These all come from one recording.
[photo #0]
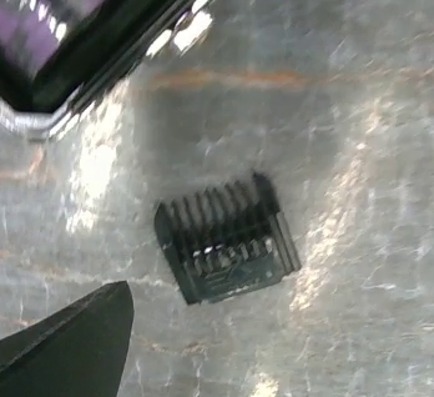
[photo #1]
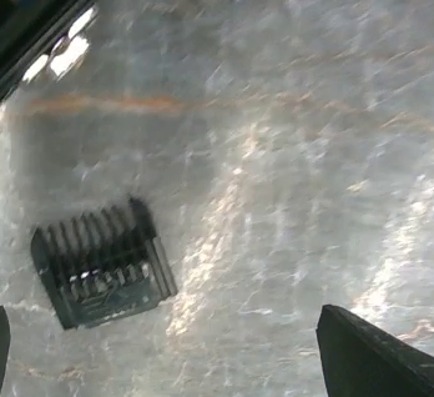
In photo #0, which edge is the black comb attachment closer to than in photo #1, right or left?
right
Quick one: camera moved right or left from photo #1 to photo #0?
left
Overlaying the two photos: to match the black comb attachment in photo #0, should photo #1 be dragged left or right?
right
